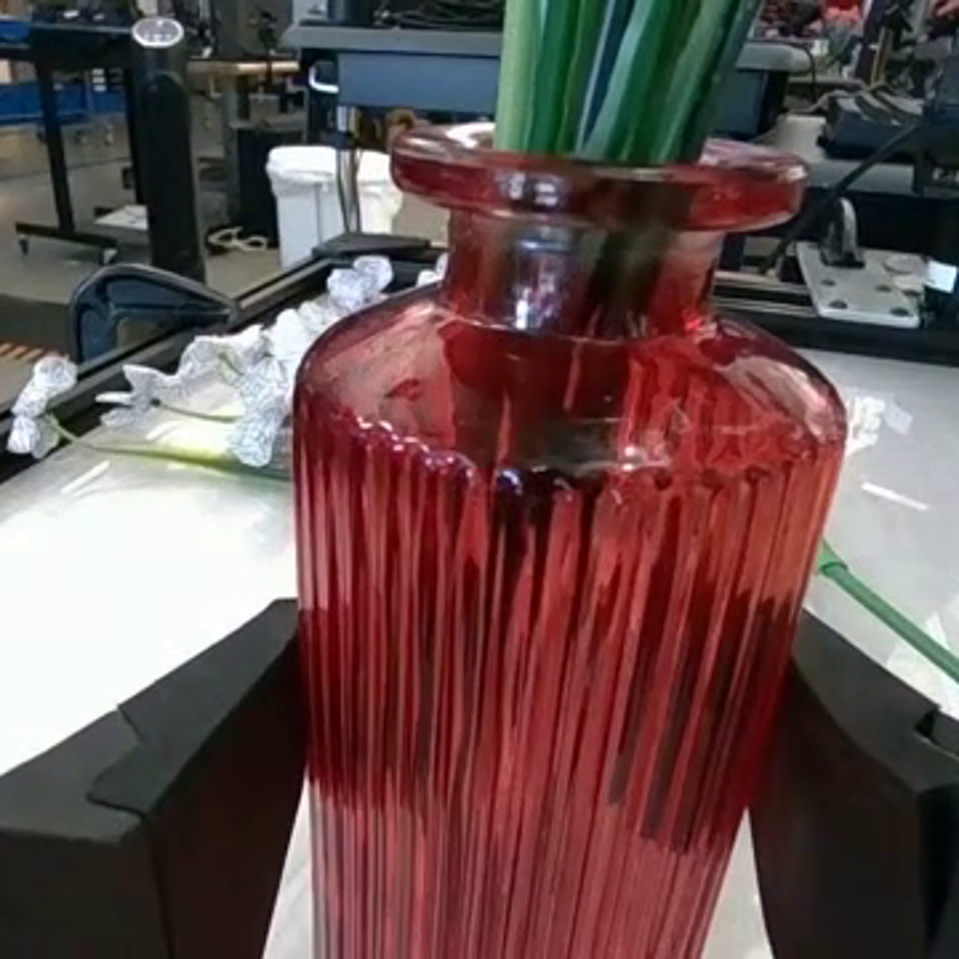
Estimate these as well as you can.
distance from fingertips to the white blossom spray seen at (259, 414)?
20.2 cm
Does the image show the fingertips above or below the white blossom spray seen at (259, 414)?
below
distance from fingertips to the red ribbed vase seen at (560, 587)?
4.1 cm
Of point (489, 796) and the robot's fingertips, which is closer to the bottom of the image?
point (489, 796)
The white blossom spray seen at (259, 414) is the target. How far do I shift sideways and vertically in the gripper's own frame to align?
left: 6.6 cm / down: 2.2 cm
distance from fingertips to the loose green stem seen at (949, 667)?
16.4 cm
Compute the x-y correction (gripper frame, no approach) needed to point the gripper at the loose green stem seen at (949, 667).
right: 12.3 cm / down: 6.1 cm
